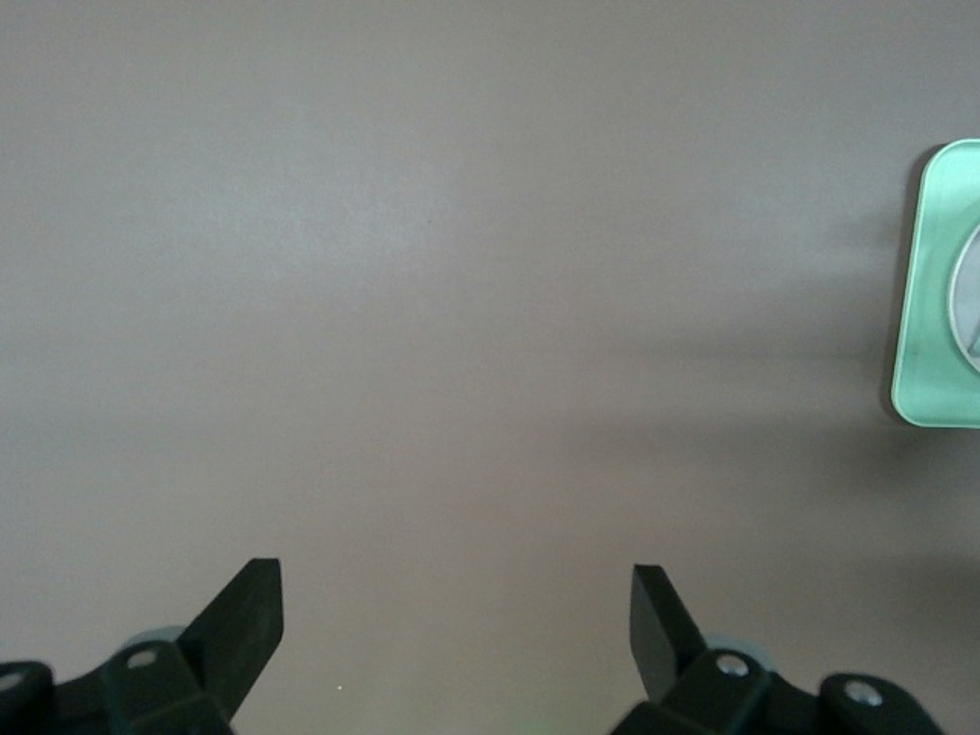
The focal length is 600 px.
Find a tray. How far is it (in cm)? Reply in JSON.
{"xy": [934, 307], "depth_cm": 55.7}
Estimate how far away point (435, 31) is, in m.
0.538
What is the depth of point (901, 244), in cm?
55.6
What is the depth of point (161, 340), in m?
0.592
